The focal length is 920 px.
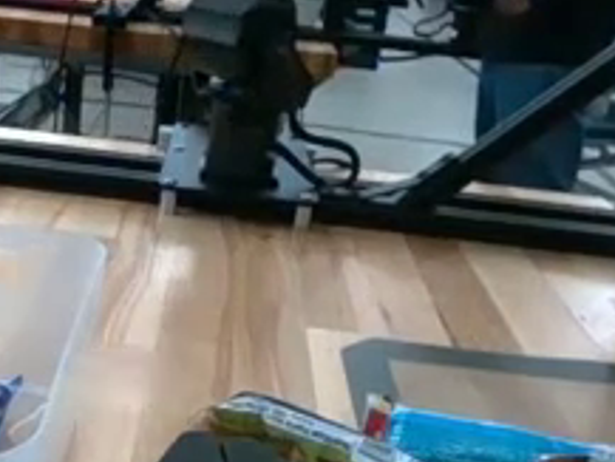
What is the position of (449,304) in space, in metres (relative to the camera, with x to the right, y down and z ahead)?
(0.092, 0.051, 0.642)

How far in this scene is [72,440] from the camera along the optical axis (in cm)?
40.4

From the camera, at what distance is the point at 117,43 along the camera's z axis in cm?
158.5

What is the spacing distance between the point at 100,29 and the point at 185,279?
111.2cm

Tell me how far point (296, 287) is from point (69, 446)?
0.834 ft

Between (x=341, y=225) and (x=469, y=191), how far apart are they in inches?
4.99

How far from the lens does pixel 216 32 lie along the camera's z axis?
70.0 centimetres

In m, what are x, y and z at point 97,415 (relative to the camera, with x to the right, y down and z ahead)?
(-0.101, 0.089, 0.429)

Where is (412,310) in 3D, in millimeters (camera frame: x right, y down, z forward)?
(66, 53, 620)

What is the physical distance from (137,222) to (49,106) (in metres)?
1.35

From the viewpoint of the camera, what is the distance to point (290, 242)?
71.3 cm

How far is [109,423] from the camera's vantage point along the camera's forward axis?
0.42m

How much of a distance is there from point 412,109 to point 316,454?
273.7 cm

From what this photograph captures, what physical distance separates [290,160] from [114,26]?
89.2 centimetres

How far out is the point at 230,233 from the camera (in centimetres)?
70.8

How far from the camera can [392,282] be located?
66.6cm

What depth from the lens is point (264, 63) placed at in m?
0.72

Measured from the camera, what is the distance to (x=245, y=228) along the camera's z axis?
0.73m
